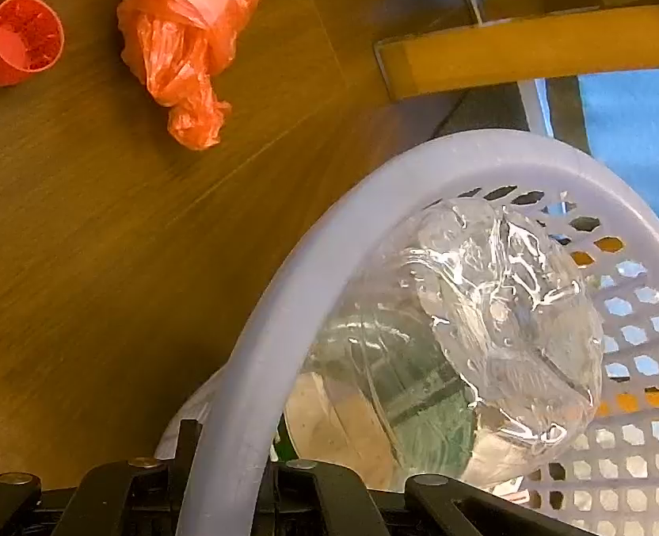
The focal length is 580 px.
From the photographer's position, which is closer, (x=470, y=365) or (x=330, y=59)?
(x=470, y=365)

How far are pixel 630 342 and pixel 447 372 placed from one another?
0.271 ft

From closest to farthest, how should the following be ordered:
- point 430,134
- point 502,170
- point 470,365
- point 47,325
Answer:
1. point 502,170
2. point 470,365
3. point 47,325
4. point 430,134

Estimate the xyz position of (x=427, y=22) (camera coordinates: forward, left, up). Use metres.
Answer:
(0.616, -0.113, 0.257)

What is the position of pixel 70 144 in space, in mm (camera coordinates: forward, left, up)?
(259, 116, 57)

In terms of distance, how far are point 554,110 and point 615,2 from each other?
17.51 inches

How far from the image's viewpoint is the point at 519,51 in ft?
1.436

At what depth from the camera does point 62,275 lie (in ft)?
0.838

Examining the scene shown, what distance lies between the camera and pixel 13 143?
23.5 centimetres

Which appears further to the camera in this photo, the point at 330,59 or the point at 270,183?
the point at 330,59

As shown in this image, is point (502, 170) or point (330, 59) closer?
point (502, 170)

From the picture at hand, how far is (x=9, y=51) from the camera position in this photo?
226mm

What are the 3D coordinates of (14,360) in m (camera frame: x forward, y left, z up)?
(0.232, 0.131, -0.039)

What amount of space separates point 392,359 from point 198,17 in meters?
0.169

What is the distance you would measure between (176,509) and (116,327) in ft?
0.682

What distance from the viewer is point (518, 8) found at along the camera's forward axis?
75.1 cm

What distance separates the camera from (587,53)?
0.409 meters

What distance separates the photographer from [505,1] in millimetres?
756

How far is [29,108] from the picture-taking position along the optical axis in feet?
0.793

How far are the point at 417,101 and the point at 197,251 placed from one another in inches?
12.75

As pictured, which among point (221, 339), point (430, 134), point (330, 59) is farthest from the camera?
point (430, 134)

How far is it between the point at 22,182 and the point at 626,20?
401mm

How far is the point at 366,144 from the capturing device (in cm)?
48.3
